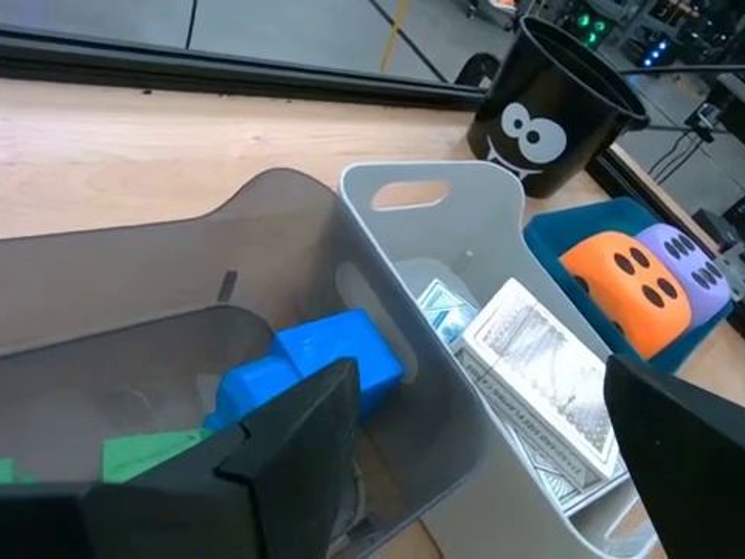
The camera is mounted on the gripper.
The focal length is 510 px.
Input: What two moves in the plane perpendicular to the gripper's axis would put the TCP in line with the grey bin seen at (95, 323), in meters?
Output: left by 0.148 / down by 0.029
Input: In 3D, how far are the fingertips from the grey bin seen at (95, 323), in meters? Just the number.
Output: 0.176
